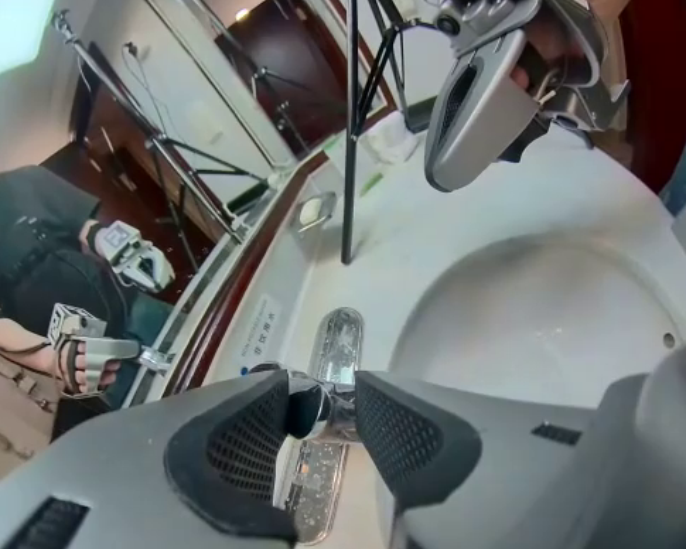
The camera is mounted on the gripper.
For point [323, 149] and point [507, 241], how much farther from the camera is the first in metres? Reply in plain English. The range offset of point [323, 149] beyond point [507, 241] is 0.197 meters.
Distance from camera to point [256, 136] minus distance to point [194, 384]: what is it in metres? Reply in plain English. Behind point [194, 384], at a greater camera distance, sits point [256, 136], by 0.474 meters.
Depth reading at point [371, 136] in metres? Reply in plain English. The picture puts point [371, 136] at a depth of 0.496 meters.
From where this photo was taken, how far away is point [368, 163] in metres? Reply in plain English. Point [368, 163] appears at a camera distance of 0.489 meters.
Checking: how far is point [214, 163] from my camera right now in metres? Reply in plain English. The picture puts point [214, 163] at a depth of 0.587 meters.
